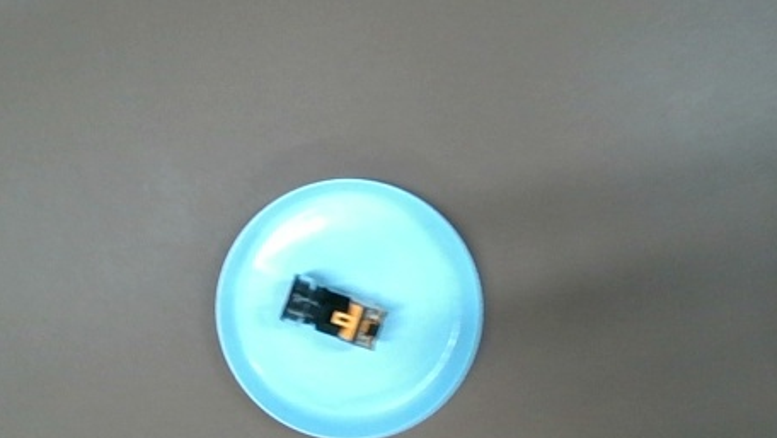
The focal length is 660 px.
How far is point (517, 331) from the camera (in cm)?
47.9
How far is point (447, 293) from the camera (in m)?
0.47
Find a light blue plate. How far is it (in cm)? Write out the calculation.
Pixel: (362, 236)
Opposite edges: (217, 310), (481, 310)
Apparent span = 481 - 217 = 264 px
Actual span ~ 18.6 cm
Depth = focal length * actual span / apparent span = 660 * 18.6 / 264 = 46.5 cm
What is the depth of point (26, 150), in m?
0.48
